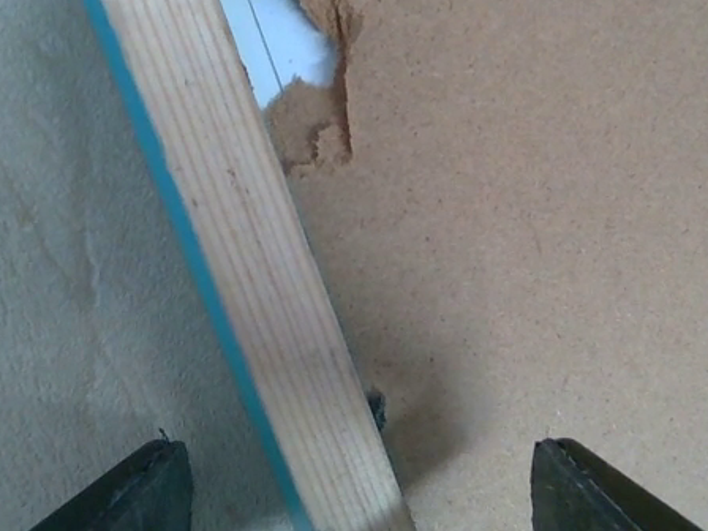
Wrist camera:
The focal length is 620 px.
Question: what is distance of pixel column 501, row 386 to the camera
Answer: 122 millimetres.

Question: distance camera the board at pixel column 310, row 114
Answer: 106 millimetres.

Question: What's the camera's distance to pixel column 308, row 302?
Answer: 83 millimetres.

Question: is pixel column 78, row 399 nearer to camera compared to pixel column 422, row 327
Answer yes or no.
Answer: Yes.

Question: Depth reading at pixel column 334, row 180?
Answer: 108 millimetres.

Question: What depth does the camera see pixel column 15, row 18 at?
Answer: 87 millimetres.

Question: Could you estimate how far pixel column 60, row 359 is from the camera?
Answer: 91 millimetres.

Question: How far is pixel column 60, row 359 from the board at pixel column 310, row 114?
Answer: 56 millimetres.

